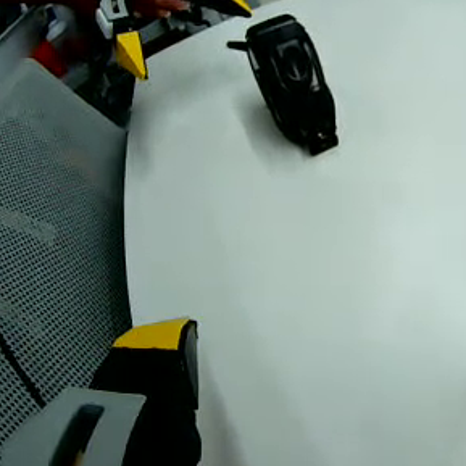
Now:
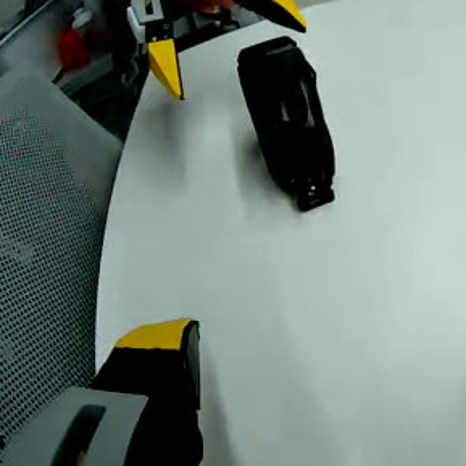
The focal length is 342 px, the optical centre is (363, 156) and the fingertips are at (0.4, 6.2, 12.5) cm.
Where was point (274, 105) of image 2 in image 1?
[284, 67]
